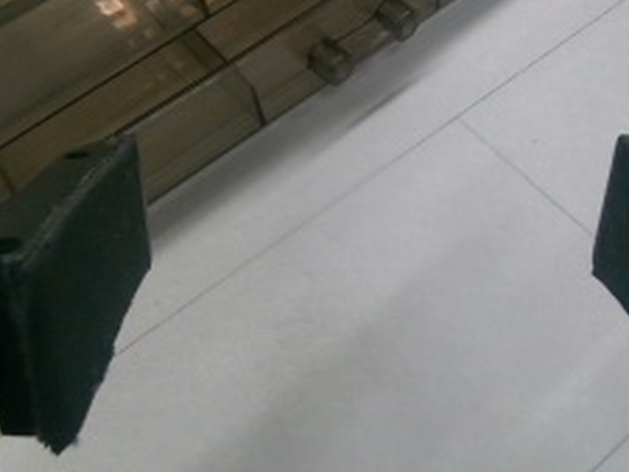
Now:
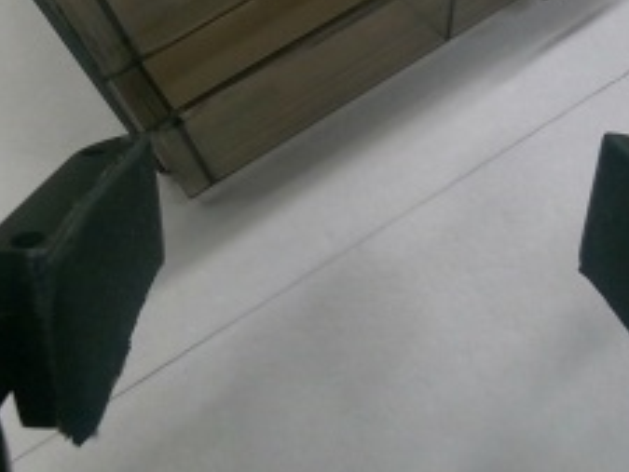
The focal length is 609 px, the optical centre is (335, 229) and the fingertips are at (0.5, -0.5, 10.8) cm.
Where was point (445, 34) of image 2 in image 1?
[261, 121]
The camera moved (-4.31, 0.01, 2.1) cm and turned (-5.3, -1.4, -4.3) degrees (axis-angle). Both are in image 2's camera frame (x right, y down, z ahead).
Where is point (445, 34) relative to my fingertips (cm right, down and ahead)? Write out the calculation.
Same point in image 1: (261, 121)
Lens distortion: small
Corrected for the turn = (261, 121) rotated by (5.3, 1.4, 4.3) degrees = (285, 57)
Disparity in x = 285 − 445 = -160 px
Pixels from centre = 285 − 335 = -50 px
Depth = (focal length × move right − pixels from centre × move ahead) / disparity = (609 × (-4.31) − (-50) × 2.1) / (-160) = (-2624.79 − (-105)) / (-160) = -2519.79 / (-160) = 15.7 cm
Right of the camera = (x − centre x) × depth / focal length = (445 − 335) × 15.7 / 609 = 2.8 cm
Down from the camera = (y − centre y) × depth / focal length = (34 − 229) × 15.7 / 609 = -5.0 cm
From the fingertips = (right, down, depth) − fingertips = (2.8, -5.0, 15.7) − (0.5, -0.5, 10.8) = (2.3, -4.5, 4.9) cm
Between the fingers? no
